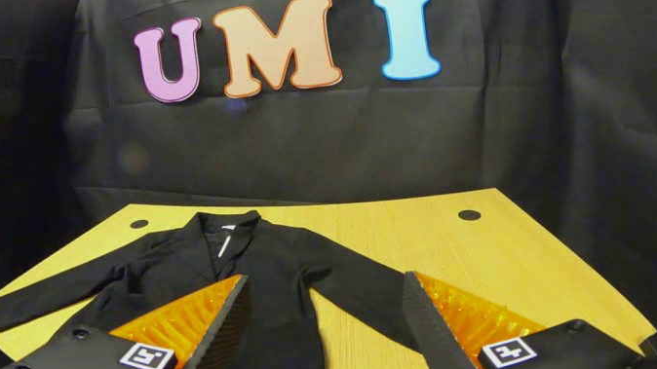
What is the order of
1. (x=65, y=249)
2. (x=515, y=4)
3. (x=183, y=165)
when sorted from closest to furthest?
(x=65, y=249) → (x=515, y=4) → (x=183, y=165)

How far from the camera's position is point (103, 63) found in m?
0.89

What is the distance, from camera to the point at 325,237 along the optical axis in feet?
2.10

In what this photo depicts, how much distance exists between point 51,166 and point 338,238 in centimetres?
116.0

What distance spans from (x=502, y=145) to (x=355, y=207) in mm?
465

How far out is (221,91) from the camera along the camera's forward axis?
89.1 centimetres

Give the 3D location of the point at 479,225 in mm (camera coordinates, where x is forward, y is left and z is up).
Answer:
(629, -321, -102)

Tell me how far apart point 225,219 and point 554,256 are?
692mm

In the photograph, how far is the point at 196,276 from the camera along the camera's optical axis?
477mm

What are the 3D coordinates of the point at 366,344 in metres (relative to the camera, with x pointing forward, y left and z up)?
(0.364, -0.050, -0.234)

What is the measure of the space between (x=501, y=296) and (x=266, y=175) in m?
0.74

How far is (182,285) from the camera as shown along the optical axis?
46.5 centimetres

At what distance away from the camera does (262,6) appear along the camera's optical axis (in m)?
0.80

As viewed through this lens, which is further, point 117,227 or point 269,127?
point 269,127

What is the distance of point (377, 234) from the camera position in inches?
25.61

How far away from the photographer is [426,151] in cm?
85.0

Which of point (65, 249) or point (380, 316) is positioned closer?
point (380, 316)

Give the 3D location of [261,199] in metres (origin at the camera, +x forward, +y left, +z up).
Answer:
(0.978, 0.205, -0.051)

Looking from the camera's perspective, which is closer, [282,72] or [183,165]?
[282,72]

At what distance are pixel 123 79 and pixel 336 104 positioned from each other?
29.95 inches

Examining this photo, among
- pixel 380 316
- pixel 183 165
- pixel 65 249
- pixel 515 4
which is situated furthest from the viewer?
pixel 183 165

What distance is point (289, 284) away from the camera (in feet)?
1.57

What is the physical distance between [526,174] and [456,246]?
1.490 ft
